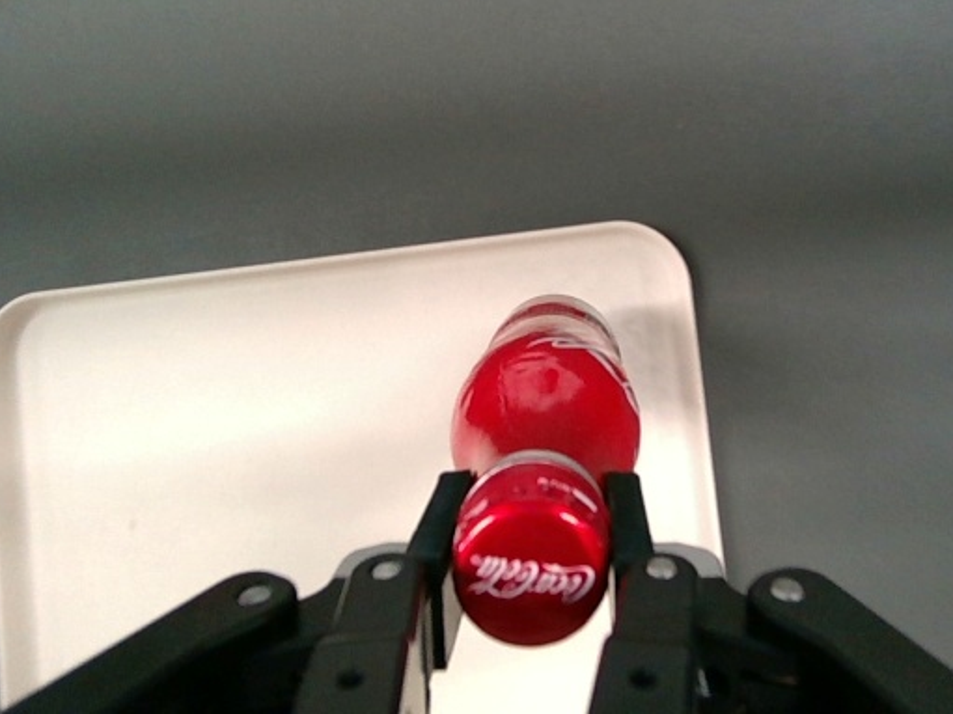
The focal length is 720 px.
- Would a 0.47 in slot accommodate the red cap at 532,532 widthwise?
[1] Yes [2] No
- [2] No
